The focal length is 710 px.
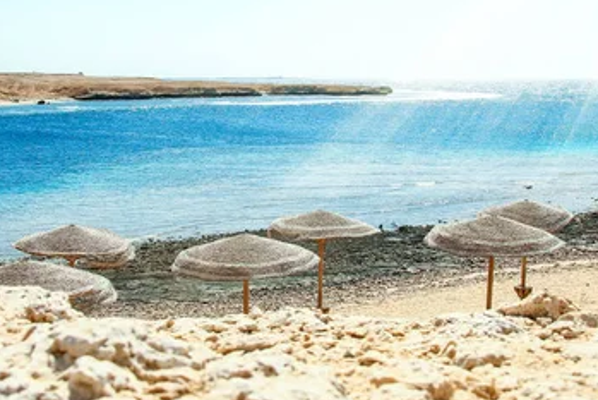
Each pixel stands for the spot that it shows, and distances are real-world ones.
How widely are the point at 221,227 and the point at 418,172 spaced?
18.5 m

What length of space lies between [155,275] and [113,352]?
49.1 ft

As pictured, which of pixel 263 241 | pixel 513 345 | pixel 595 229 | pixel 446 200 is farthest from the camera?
pixel 446 200

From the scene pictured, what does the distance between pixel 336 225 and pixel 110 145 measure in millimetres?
46499

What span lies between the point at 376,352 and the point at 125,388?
6.37 ft

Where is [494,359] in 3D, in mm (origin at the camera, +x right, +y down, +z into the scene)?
(1447, 1178, 5270)

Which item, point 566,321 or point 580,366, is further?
point 566,321

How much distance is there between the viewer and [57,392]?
425 cm

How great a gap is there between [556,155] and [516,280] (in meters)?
36.3

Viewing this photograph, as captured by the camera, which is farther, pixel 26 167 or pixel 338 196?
pixel 26 167

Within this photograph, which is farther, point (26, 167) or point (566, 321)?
point (26, 167)

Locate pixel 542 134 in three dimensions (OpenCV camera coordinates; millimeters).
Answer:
(23851, -6378, 68713)

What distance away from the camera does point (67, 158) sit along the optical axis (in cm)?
4822

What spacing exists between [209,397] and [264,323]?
2229 mm

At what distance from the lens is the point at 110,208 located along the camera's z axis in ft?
100

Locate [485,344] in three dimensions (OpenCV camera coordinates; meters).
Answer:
(1.48, 1.14, 5.64)

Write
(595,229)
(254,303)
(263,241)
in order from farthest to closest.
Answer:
(595,229) > (254,303) > (263,241)

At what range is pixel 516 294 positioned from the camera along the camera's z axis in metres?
16.2

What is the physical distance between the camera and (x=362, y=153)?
172 feet

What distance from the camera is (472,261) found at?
67.7ft

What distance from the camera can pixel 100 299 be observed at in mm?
10864

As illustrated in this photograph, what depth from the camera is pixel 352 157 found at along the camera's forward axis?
50.2m

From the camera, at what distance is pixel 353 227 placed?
14.2 m
